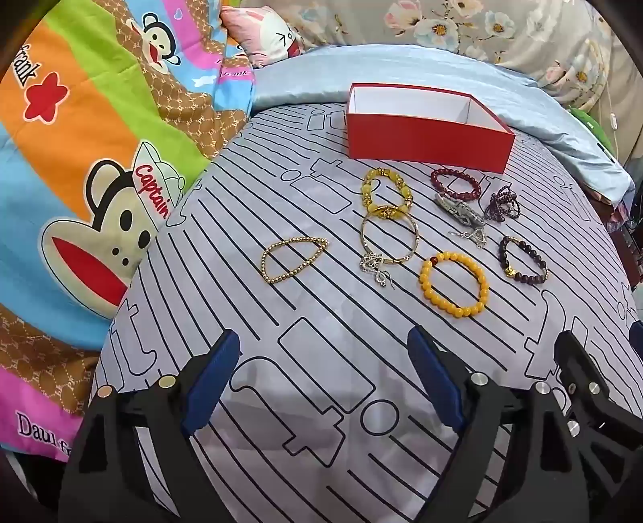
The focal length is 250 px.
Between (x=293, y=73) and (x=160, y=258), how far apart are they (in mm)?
632

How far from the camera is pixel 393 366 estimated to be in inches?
6.09

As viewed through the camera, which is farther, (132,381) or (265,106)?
(265,106)

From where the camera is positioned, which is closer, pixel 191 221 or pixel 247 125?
pixel 191 221

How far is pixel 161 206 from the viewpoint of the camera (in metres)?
0.284

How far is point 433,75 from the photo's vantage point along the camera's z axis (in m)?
0.506

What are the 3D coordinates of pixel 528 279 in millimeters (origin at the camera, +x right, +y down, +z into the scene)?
(193, 17, 170)

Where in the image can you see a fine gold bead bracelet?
(293,259)

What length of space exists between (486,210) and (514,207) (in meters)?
0.051

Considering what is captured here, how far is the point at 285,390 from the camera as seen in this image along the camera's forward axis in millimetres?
153

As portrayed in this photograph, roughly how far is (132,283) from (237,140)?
29.8cm

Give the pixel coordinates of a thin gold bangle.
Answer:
(390, 239)

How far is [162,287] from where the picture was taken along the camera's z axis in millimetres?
214

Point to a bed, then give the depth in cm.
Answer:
(321, 362), 16.3 cm

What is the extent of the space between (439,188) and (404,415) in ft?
0.765

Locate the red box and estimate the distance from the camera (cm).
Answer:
[425,136], 25.3 cm

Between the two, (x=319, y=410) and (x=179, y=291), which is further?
(x=179, y=291)

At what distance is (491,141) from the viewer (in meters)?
0.231

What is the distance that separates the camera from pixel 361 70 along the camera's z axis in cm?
52.4

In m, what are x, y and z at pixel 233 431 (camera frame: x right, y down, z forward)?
(-0.062, 0.120, 0.135)

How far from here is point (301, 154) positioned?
326 mm
